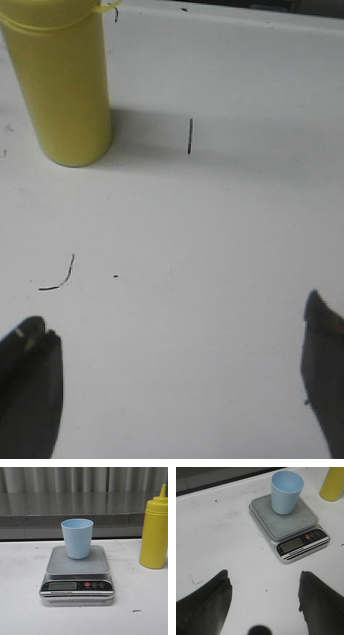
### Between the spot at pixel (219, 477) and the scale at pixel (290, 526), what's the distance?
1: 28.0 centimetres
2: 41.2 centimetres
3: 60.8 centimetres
1

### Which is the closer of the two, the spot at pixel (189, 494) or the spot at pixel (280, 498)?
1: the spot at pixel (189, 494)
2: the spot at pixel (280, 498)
2

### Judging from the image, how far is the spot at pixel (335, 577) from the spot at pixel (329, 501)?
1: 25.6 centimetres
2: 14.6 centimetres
1

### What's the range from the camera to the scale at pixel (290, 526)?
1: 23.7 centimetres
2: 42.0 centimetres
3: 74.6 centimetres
2

